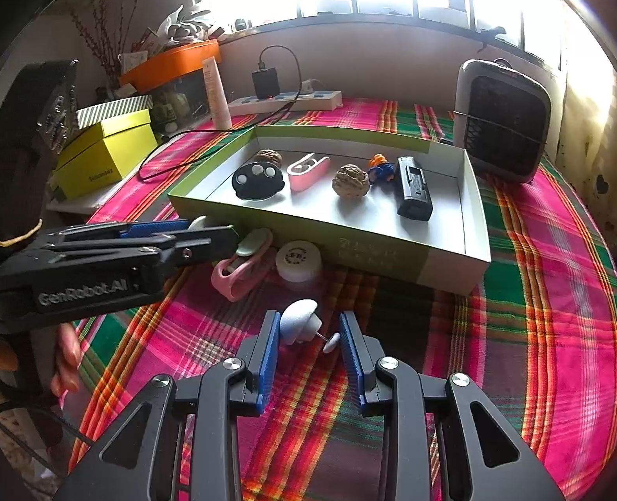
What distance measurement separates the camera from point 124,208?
259 millimetres

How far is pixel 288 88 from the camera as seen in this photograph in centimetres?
52.5

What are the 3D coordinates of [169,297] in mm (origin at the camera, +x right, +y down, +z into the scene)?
(-102, 34, 154)

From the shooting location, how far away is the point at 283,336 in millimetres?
113

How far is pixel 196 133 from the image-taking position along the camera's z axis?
1.350 feet

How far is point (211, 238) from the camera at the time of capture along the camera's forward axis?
0.400ft

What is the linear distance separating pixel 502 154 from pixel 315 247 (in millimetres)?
237

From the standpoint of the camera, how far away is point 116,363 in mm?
119

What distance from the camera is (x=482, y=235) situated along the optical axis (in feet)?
0.39

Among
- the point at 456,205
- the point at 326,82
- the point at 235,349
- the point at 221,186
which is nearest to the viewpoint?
the point at 235,349

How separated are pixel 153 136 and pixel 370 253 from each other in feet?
1.77

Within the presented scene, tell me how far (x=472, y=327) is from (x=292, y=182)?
0.591 ft

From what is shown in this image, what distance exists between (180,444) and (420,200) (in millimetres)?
193

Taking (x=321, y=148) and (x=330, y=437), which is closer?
(x=330, y=437)

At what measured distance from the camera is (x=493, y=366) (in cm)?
9.5

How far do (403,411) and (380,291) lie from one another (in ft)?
0.30

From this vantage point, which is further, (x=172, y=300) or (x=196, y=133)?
(x=196, y=133)

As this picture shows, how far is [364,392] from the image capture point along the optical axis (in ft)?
0.21

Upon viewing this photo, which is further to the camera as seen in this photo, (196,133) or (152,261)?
(196,133)

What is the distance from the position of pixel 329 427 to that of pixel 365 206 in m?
0.16

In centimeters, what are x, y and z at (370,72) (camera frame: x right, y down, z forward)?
(14.4, -41.7, 43.7)

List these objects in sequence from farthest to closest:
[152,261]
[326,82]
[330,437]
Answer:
[326,82]
[330,437]
[152,261]

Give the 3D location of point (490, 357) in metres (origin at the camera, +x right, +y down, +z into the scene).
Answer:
(0.105, 0.061, 0.099)
